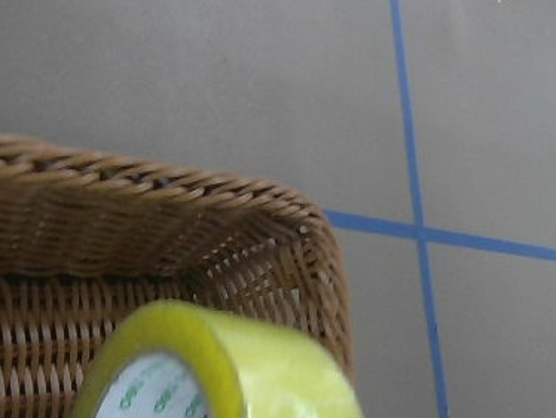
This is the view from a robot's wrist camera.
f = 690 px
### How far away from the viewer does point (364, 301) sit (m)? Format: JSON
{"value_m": 0.47}

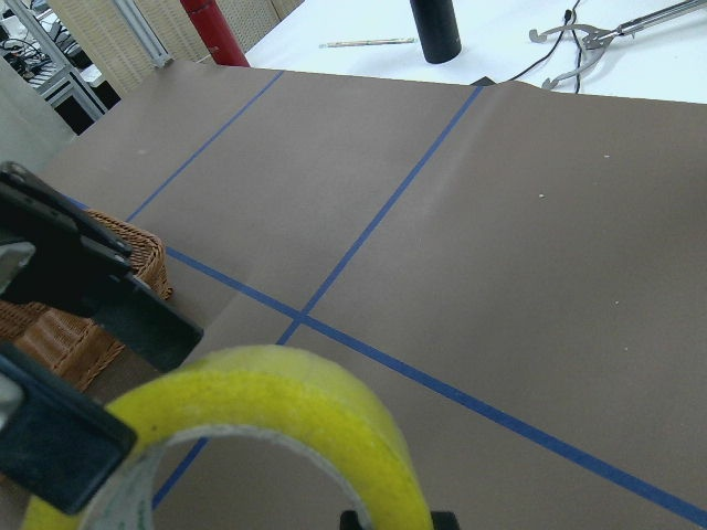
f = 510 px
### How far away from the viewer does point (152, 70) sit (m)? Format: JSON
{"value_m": 1.18}

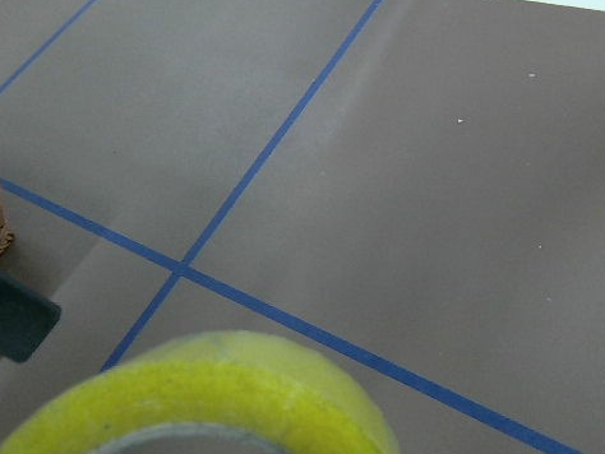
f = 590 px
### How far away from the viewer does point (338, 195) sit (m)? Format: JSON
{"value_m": 0.52}

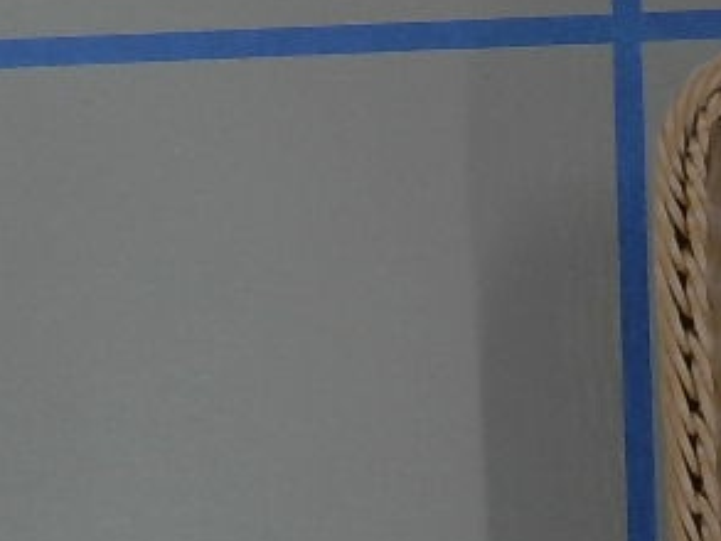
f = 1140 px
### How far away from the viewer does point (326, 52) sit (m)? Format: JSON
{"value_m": 0.40}

